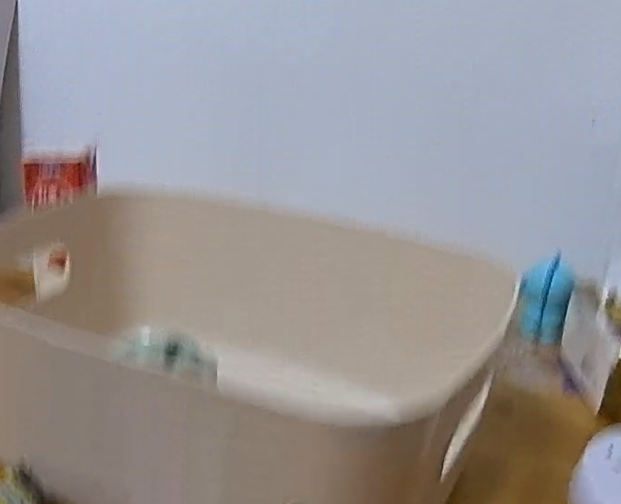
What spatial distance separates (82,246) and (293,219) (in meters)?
0.150

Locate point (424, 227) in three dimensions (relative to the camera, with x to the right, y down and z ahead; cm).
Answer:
(11.4, -2.7, 68.2)

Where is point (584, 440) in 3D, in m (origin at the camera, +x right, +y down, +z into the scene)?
(0.183, 0.118, 0.415)

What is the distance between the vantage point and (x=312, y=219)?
0.426 meters

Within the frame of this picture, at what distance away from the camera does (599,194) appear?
23.71 inches

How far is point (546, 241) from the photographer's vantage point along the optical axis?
63.6 cm

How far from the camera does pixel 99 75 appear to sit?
0.786m

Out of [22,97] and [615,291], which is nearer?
[615,291]

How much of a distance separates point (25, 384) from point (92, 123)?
0.588 metres

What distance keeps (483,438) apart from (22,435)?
0.904ft

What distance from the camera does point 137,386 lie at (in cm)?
24.5

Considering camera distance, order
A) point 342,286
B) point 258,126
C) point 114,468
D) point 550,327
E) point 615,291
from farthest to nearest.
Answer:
point 258,126 → point 550,327 → point 615,291 → point 342,286 → point 114,468

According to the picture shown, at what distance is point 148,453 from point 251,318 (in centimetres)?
20.6

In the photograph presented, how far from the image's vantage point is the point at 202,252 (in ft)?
1.525

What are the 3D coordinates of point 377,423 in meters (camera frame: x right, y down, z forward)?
(0.022, 0.055, 0.217)

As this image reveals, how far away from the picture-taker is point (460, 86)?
24.78 inches

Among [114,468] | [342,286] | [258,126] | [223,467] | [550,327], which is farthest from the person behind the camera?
[258,126]

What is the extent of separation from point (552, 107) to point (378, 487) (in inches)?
18.69

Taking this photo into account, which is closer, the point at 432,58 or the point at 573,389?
the point at 573,389

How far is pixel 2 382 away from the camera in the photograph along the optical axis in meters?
0.295

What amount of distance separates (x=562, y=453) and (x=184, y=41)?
0.571 metres

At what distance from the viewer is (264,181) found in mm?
741

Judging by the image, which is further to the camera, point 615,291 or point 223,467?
point 615,291
